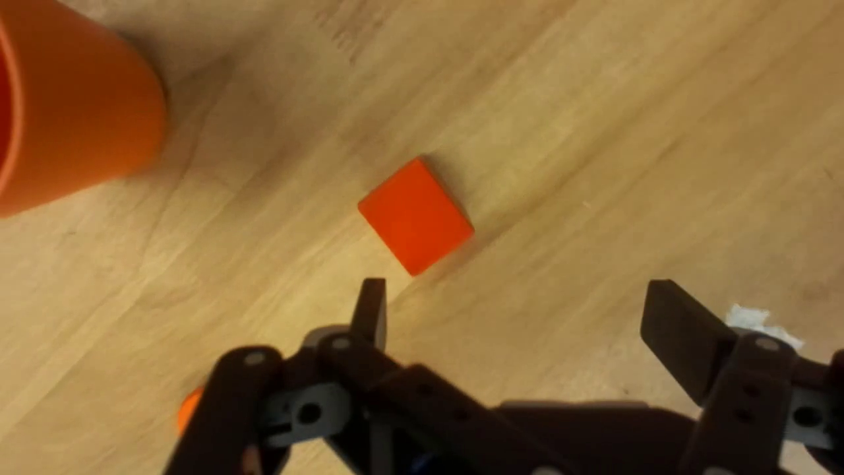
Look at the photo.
How wide is the orange block where the fingers would close on it? (in centimeters)
=> Approximately 2.8 centimeters.
If I'm looking through this camera, how far away is the orange block? (in centimeters)
=> Around 16.6 centimeters.
